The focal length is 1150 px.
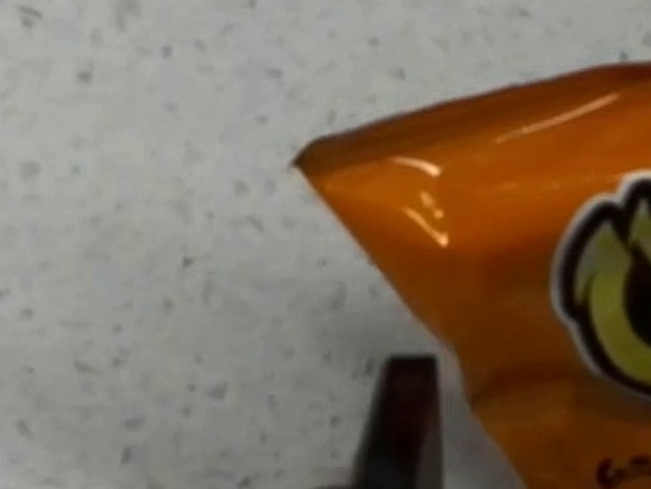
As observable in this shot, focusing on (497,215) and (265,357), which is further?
(265,357)

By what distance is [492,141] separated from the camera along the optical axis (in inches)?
6.22

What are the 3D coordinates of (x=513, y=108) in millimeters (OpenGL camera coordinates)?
(26, 19, -160)

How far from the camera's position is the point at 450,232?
159mm

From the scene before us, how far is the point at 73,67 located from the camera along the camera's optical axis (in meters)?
0.193

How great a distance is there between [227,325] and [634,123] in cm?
8.0

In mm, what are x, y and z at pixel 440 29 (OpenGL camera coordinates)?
(19, 34, -184)

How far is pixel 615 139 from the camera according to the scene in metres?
0.153

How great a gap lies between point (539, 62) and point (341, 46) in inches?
1.25

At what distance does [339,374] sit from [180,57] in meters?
0.058

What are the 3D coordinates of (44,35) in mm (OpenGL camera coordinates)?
(-43, 33, -192)

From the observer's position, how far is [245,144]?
0.629 ft

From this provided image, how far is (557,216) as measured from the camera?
156 millimetres

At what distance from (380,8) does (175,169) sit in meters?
0.042

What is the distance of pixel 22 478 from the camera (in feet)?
0.688

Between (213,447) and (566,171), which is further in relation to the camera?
(213,447)

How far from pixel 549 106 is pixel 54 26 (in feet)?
0.268

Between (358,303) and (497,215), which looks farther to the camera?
(358,303)

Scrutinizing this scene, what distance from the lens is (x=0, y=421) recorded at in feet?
0.682

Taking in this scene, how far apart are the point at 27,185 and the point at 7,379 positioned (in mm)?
34

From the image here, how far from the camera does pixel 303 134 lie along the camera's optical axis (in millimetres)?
190
